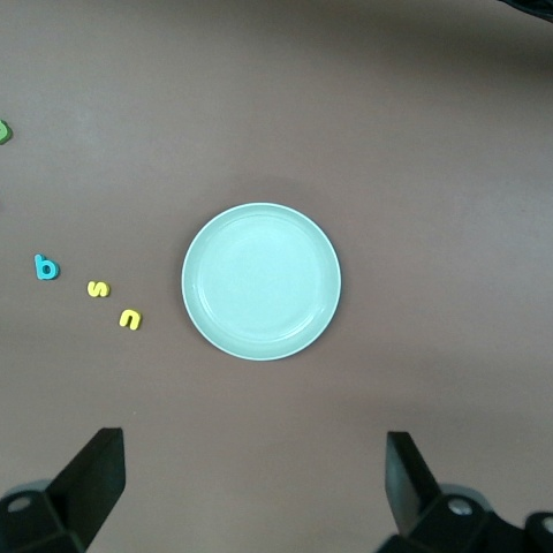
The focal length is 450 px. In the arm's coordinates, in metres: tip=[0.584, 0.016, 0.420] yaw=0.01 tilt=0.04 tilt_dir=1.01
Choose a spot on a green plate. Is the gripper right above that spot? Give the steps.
Green plate: pixel (262, 282)
Where the gripper would land: (271, 296)
Gap right in the image ≈ -0.011 m
Gap up in the image ≈ 0.019 m
Image right, in the arm's axes = (cos(yaw), sin(yaw)) = (cos(0.01), sin(0.01)) = (1.000, 0.010)
Image up, in the arm's axes = (-sin(yaw), cos(yaw)) = (-0.010, 1.000)
Move = gap right · image right + gap up · image up = -0.011 · (1.000, 0.010) + 0.019 · (-0.010, 1.000) = (-0.011, 0.019) m
Goal = tip + move = (0.584, 0.016) + (-0.011, 0.019) = (0.573, 0.035) m
Distance to move = √((-0.011)² + 0.019²) = 0.022 m
Lined up (within 0.02 m)? 0.022 ≥ 0.02, so no
